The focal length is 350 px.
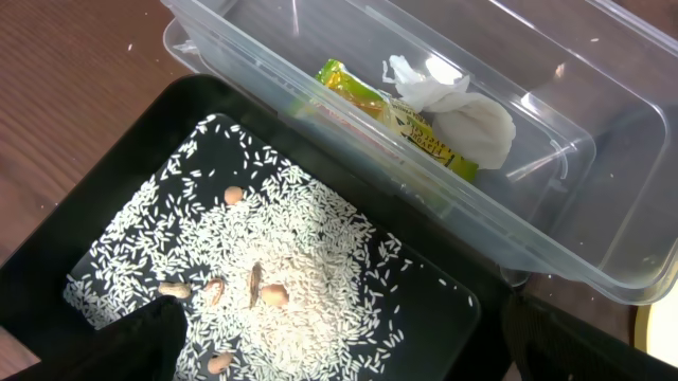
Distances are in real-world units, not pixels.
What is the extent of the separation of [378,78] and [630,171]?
179mm

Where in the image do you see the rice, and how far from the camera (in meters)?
(286, 276), 0.234 meters

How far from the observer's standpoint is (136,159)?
231mm

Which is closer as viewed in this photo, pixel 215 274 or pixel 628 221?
pixel 628 221

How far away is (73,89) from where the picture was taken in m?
0.260

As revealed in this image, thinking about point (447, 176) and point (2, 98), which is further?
point (2, 98)

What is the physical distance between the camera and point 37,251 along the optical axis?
0.682ft

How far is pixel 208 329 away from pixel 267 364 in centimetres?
4.5

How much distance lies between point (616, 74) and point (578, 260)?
134 millimetres

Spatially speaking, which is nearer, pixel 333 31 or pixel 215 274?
pixel 215 274

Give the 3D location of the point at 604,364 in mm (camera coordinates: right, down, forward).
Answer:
(44, 29, 57)

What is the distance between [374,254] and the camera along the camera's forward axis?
9.54 inches

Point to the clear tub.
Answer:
(593, 138)

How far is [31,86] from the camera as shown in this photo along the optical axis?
25.9cm

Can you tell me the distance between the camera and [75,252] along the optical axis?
22.8 cm

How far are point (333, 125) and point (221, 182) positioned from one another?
0.311 ft

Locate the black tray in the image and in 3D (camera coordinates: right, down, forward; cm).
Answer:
(126,148), at (-13.9, -2.8, 22.0)

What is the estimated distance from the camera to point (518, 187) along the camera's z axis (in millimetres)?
257

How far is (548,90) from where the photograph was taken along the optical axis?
25.7cm

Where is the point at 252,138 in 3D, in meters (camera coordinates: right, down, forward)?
(-0.066, -0.040, 0.256)
